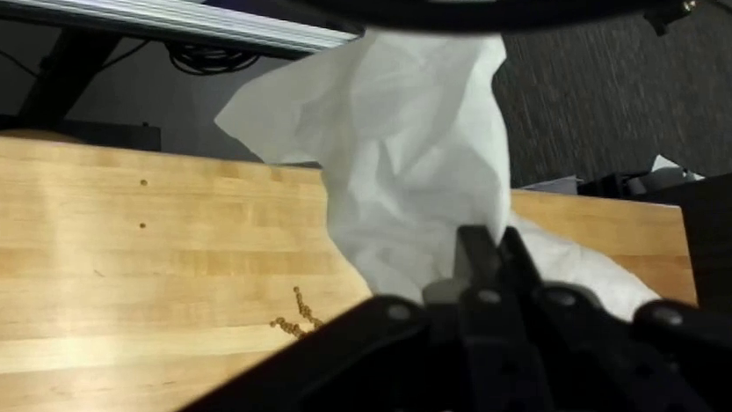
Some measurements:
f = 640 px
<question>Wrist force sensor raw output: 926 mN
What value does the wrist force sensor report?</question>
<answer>926 mN</answer>
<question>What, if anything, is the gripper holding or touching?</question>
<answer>The gripper is holding a thin, crumpled sheet that resembles a tissue or cloth.</answer>
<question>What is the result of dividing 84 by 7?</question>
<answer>Dividing 84 by 7 gives 12.</answer>
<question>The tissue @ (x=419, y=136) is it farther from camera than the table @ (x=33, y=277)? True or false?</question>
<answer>false</answer>
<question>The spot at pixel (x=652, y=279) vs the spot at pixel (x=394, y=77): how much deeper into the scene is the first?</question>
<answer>930 millimeters</answer>
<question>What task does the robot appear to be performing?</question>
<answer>Possibly wiping up small brown pieces</answer>
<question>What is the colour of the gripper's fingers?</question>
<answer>The gripper's fingers are black.</answer>
